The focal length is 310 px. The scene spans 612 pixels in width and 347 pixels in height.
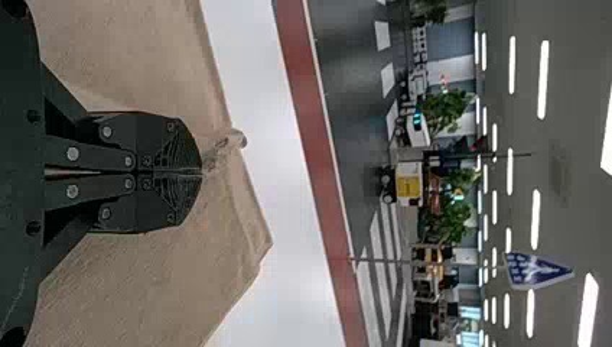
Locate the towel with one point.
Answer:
(145, 288)

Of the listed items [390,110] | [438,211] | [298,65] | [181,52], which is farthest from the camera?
[438,211]

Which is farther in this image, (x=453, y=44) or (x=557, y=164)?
(x=453, y=44)

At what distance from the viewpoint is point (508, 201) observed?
8.315 metres

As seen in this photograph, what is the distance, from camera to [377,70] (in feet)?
19.484

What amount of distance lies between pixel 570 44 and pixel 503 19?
4.647 metres

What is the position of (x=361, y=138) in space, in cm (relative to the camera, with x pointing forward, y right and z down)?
(460.4, 81.4, -50.1)

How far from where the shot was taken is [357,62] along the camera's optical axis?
460.5cm

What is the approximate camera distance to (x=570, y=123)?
425.6cm

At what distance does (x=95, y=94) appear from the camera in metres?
0.230

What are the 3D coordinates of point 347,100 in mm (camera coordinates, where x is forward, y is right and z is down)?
(4049, 530, -927)

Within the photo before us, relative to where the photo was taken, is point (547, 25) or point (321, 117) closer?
point (321, 117)

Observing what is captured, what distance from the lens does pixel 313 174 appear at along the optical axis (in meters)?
2.980

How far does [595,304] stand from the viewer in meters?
3.655

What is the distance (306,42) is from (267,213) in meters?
2.778

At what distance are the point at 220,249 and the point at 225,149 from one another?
111 millimetres

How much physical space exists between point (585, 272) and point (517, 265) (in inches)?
80.74

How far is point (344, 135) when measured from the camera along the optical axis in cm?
384.8
